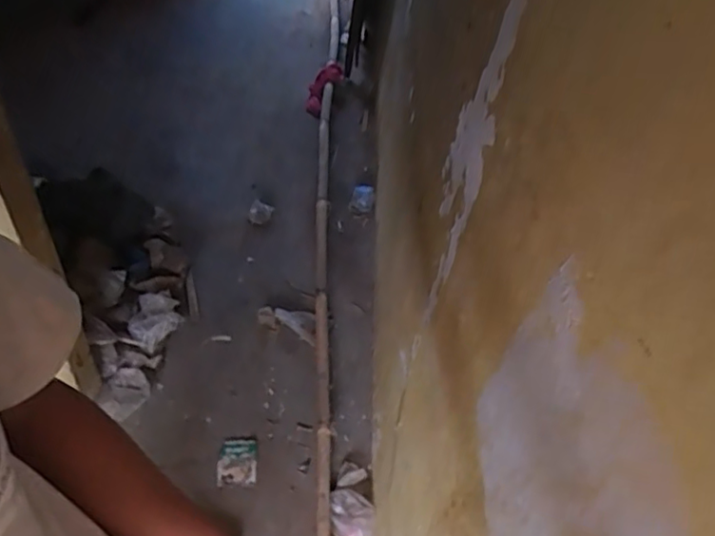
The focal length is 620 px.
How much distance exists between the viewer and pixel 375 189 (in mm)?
2072

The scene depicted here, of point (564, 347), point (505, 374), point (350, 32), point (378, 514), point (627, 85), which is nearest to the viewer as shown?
point (564, 347)

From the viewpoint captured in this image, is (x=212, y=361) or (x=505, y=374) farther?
(x=212, y=361)

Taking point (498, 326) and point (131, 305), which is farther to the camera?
point (131, 305)

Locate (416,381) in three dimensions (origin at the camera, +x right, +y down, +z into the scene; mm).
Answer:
(112, 214, 1169)

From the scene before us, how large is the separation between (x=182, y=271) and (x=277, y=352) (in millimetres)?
366

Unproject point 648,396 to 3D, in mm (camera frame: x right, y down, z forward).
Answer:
(204, 90, 435)

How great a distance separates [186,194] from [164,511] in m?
1.63

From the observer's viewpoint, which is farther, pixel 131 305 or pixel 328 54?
pixel 328 54

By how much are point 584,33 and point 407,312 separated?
0.92 metres

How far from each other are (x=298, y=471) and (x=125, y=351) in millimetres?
553

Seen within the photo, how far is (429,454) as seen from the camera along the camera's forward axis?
1012 millimetres

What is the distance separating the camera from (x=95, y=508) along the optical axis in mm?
496

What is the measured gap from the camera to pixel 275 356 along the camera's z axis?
1711mm

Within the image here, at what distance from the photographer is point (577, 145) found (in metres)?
0.60

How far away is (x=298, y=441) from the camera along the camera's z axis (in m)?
1.57

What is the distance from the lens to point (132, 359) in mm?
1623

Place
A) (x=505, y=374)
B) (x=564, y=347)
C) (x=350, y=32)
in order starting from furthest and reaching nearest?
(x=350, y=32), (x=505, y=374), (x=564, y=347)

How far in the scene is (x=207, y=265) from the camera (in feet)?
6.35

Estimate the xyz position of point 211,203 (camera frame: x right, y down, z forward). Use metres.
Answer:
(-0.475, -0.209, 2.022)

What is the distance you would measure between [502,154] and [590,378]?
36.5cm

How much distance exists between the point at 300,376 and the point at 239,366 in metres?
0.17

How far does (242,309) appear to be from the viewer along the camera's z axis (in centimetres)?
184.2
